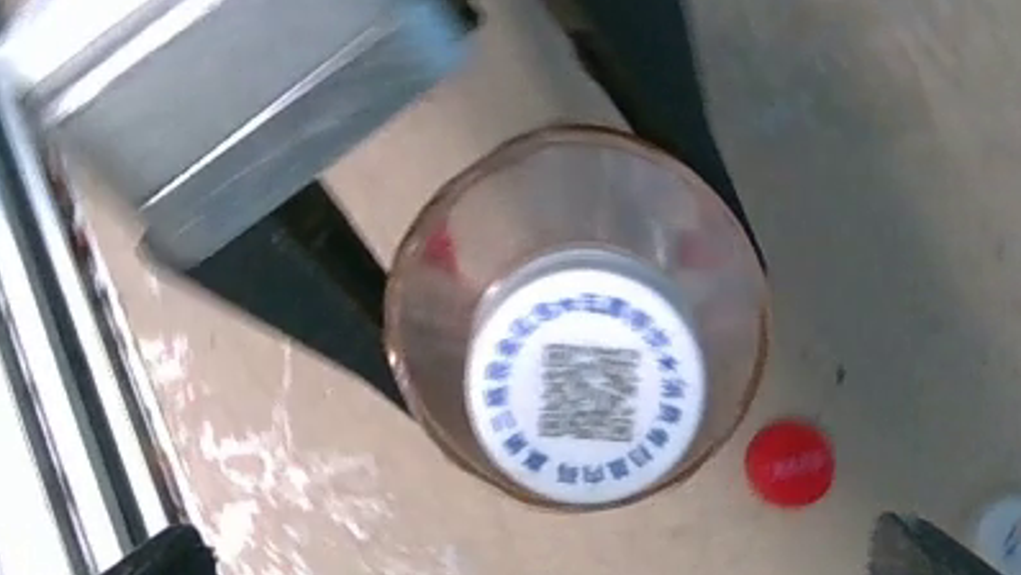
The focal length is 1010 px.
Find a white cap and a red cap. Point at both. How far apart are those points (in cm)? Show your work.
White cap: at (583, 363), depth ≈ 12.1 cm
Red cap: at (788, 455), depth ≈ 35.3 cm
Difference across the image ≈ 10.6 cm
Depth difference = 35.3 − 12.1 = 23.2 cm
Distance = √(difference across the image² + depth difference²) = √(10.6² + 23.2²) = 25.5 cm
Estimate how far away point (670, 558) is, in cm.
35.2
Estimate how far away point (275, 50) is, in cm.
10.0
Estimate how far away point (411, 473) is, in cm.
35.7
